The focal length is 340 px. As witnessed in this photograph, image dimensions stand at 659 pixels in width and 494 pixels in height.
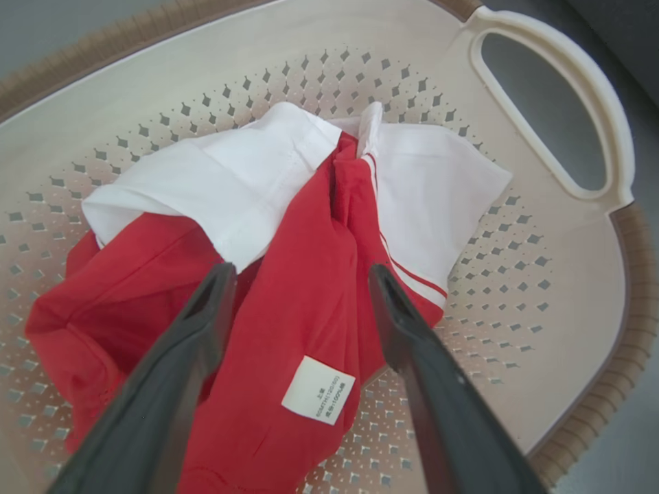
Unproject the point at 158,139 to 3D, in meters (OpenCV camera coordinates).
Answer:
(-0.100, -0.063, 0.187)

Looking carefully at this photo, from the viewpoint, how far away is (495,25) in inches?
6.59

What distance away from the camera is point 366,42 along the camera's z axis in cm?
20.2

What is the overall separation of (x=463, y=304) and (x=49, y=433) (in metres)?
0.247

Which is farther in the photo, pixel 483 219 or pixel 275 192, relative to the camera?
pixel 483 219

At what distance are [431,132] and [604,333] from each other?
0.473 feet

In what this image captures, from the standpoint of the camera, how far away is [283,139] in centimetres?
17.6

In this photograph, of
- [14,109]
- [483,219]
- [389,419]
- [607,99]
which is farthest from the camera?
[483,219]

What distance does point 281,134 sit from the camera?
17.6cm

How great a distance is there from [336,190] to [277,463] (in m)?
0.138

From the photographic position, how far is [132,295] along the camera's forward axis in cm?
14.2

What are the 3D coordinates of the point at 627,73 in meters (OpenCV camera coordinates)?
(0.306, -0.179, 0.355)

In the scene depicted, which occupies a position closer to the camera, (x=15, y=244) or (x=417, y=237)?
(x=15, y=244)

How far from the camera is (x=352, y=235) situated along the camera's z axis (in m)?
0.174

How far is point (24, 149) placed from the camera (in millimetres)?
135

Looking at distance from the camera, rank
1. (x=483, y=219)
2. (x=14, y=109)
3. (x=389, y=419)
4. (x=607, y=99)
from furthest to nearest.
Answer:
(x=483, y=219) → (x=389, y=419) → (x=607, y=99) → (x=14, y=109)

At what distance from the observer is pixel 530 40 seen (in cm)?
16.1

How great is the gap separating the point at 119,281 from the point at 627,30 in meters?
0.459

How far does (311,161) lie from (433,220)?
10.5 centimetres

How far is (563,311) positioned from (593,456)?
9.27 inches

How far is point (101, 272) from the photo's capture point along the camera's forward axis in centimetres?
13.6

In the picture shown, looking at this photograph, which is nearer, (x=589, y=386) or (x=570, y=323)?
(x=589, y=386)

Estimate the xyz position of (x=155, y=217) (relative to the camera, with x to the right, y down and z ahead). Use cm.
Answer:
(-8.0, -1.4, 14.6)
